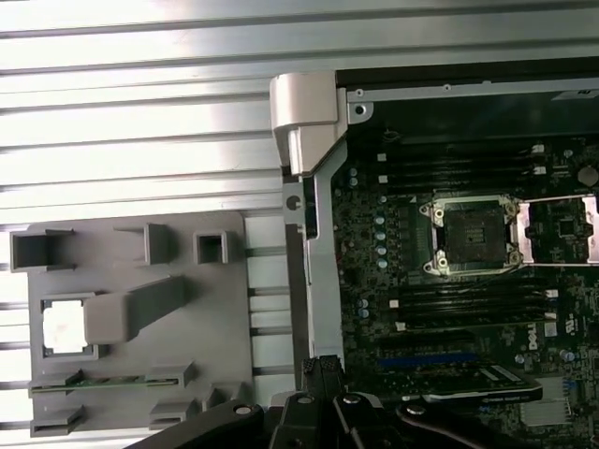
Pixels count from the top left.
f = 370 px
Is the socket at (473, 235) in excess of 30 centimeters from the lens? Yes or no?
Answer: yes
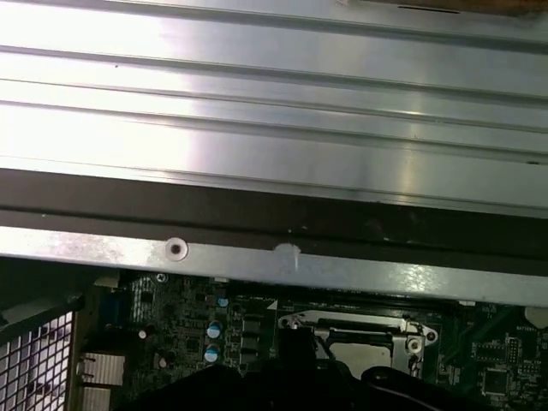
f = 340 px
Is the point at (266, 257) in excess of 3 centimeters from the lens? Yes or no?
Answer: yes
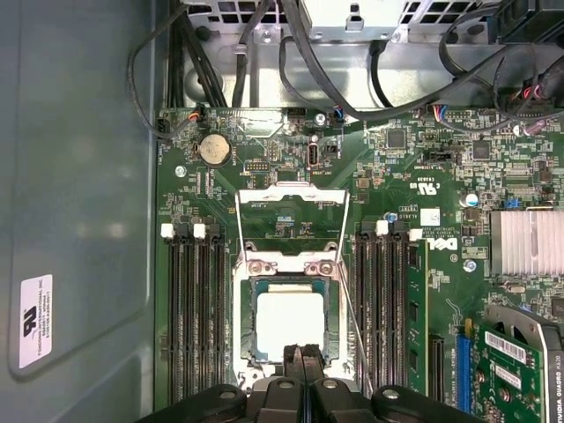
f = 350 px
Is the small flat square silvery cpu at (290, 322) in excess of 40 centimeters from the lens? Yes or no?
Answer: no
